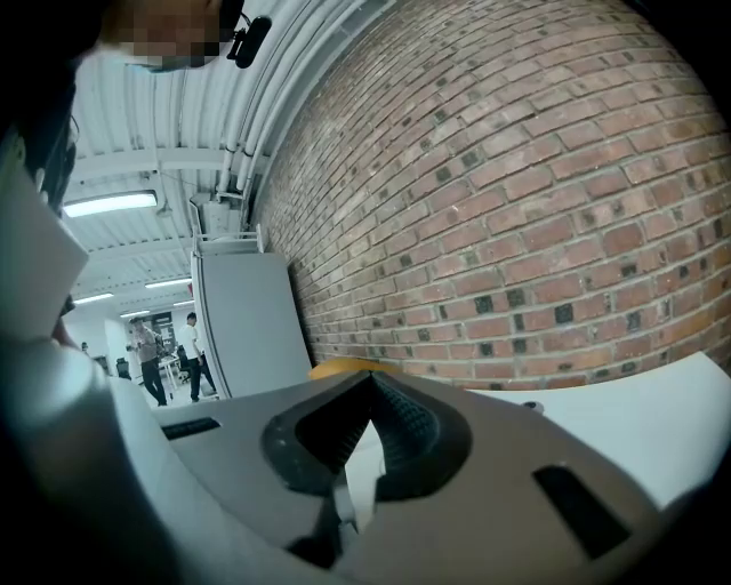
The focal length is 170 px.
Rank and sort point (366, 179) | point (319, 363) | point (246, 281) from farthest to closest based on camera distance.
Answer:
1. point (319, 363)
2. point (246, 281)
3. point (366, 179)

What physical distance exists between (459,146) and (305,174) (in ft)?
2.83

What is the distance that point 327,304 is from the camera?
0.88 metres

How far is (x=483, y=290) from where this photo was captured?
1.219ft

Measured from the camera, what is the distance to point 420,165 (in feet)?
1.38

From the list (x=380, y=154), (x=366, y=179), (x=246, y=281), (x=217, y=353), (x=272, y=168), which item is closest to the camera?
(x=380, y=154)

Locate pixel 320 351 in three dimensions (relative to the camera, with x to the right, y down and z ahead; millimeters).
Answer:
(-306, 391, 1030)

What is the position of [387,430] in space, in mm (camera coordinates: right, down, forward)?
(11, 81, 82)

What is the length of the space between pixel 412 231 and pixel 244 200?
2101mm

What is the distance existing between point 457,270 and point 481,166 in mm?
265

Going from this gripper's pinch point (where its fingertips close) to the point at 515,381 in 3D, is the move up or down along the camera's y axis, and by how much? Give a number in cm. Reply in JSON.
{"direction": "down", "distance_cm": 17.8}

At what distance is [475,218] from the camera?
0.36 m

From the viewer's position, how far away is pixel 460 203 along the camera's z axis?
37.3 cm

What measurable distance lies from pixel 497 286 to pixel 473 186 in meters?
0.24

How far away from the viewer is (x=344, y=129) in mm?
602

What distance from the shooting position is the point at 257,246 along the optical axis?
1519mm

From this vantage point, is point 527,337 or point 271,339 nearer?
point 527,337

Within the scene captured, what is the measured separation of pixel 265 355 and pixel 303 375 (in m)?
0.26

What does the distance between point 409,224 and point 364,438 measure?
581 mm

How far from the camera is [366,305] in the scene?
66.8cm

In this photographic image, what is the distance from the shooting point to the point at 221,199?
1.49m

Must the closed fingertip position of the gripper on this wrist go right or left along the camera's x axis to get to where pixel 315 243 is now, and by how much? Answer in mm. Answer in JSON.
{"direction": "left", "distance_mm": 273}

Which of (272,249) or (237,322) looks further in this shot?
(272,249)

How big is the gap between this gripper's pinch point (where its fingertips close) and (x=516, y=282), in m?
0.40

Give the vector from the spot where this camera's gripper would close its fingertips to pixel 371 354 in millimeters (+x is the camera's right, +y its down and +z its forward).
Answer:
(19, 219, 583)

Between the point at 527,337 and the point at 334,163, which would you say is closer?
the point at 527,337

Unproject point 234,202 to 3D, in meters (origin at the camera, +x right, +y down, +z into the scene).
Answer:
(-1.618, -1.045, 1.644)
